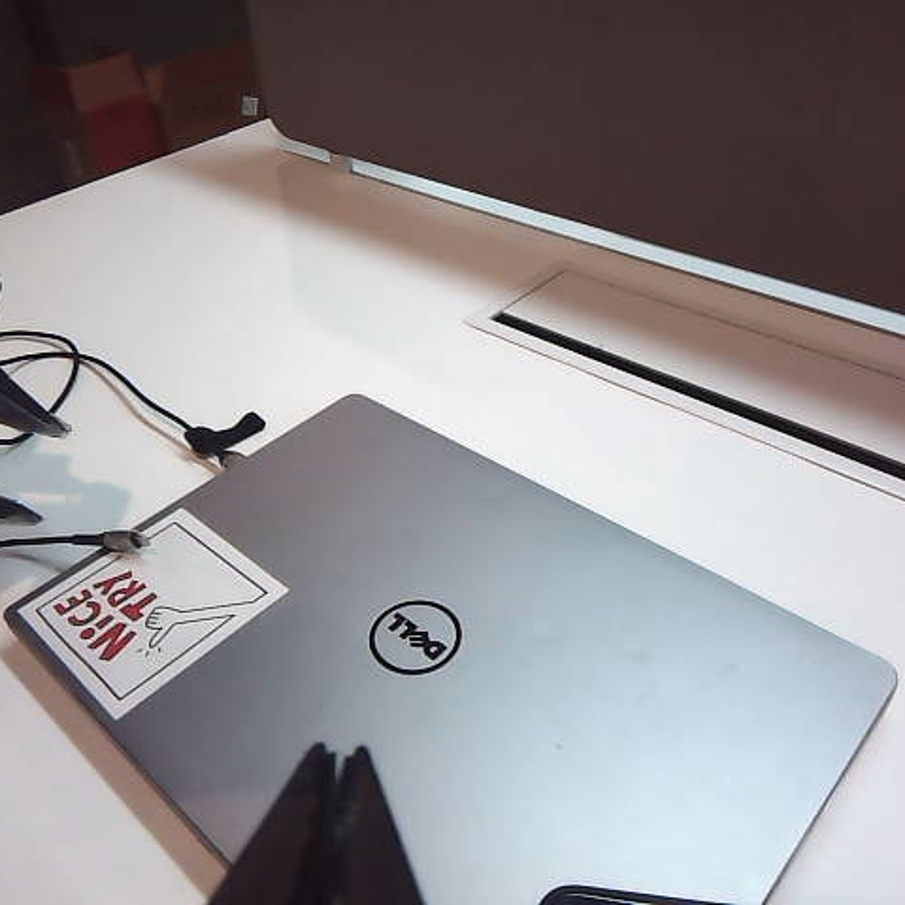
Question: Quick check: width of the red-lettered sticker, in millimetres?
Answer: About 90 mm across.

